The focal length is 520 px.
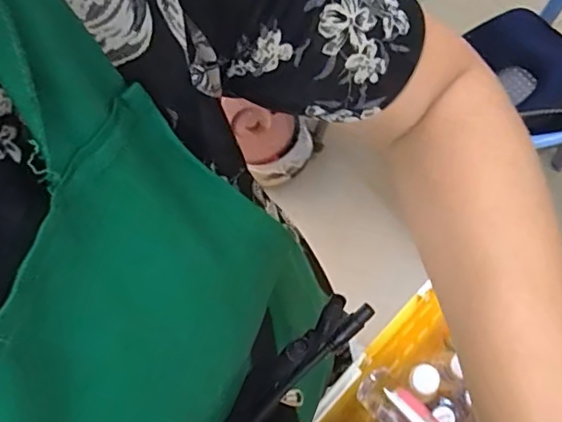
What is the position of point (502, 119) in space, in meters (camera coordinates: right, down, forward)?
(0.106, -0.044, 0.231)

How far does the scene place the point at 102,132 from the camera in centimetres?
19.4

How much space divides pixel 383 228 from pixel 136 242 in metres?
1.256

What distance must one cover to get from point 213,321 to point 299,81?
0.117m

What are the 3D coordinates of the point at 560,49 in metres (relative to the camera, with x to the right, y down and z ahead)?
(0.685, -0.397, 1.161)

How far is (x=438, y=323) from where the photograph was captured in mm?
835

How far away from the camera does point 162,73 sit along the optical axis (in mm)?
205

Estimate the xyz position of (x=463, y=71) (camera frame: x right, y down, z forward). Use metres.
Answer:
(0.091, -0.069, 0.243)

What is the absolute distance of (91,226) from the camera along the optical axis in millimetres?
196

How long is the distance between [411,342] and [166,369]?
0.662m

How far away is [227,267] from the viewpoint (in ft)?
0.810

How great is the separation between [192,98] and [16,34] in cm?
6.1

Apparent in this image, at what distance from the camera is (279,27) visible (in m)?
0.215

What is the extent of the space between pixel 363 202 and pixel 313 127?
0.828 ft

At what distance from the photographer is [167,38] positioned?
0.641ft

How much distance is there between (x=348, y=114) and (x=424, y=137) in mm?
39

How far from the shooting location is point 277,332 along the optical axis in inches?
15.84

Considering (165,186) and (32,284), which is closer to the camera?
(32,284)

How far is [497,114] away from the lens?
232 millimetres

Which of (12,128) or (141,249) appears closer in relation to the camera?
(12,128)
